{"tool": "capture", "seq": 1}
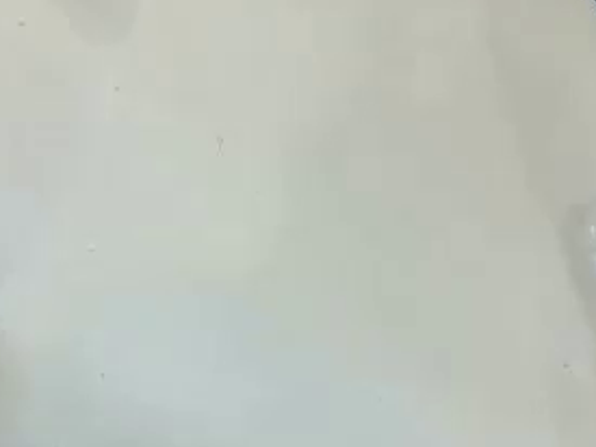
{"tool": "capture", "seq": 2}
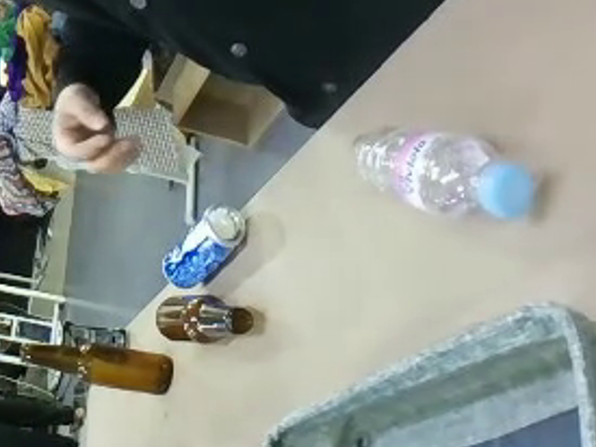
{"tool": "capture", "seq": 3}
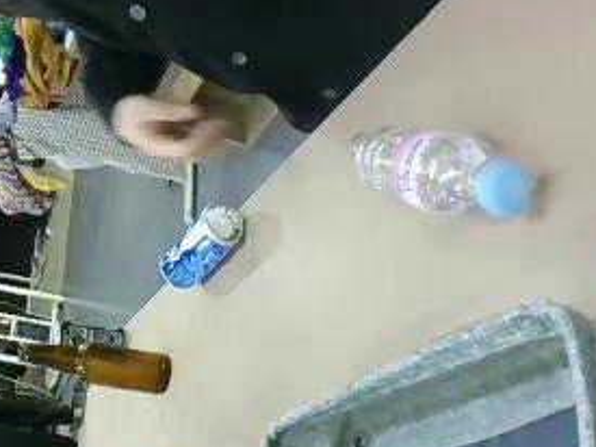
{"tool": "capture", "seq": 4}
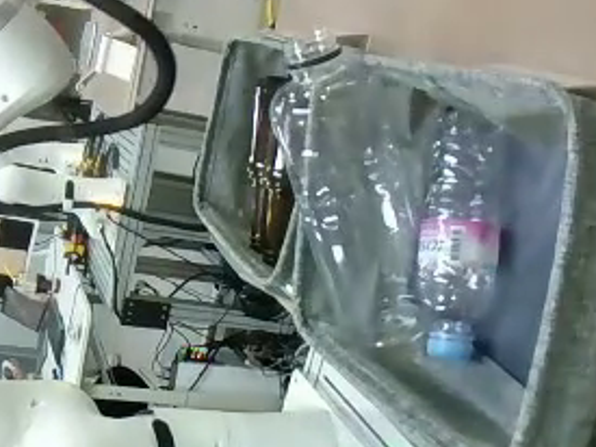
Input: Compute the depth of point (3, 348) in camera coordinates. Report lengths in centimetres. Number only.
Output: 553.5
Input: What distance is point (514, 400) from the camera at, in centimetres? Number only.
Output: 49.3
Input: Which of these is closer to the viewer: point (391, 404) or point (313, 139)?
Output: point (391, 404)
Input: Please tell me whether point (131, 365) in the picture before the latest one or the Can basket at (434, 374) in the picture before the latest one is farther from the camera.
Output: point (131, 365) in the picture before the latest one
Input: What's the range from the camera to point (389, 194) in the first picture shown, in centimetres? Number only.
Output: 30.5
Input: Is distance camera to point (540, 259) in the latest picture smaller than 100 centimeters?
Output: yes
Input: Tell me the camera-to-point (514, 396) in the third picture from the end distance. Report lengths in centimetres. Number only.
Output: 43.5
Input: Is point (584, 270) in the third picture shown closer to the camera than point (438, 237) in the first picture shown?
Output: no
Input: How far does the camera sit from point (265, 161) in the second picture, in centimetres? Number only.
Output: 296.1
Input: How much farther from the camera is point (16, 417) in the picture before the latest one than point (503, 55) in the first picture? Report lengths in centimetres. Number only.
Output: 409.3
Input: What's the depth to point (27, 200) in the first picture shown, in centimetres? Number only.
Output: 26.3
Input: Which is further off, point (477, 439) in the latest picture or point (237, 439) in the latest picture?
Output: point (237, 439) in the latest picture
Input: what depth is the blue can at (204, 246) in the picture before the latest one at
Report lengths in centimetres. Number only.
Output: 85.0
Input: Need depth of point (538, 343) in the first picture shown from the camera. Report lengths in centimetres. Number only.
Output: 30.6
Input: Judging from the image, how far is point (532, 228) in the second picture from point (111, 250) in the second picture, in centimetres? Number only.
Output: 409.7
